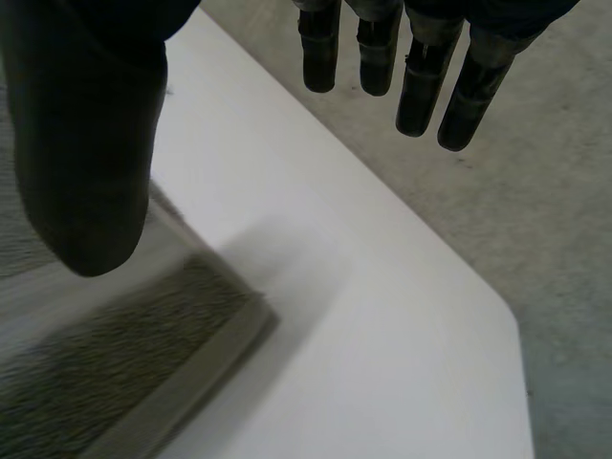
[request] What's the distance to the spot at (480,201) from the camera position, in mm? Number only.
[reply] 576
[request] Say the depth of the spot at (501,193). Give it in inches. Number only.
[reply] 22.1
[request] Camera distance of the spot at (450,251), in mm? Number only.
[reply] 604
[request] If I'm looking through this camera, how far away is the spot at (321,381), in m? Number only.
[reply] 0.262
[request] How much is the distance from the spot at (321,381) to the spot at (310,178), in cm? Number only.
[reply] 26.1
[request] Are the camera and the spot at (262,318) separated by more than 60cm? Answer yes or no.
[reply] no
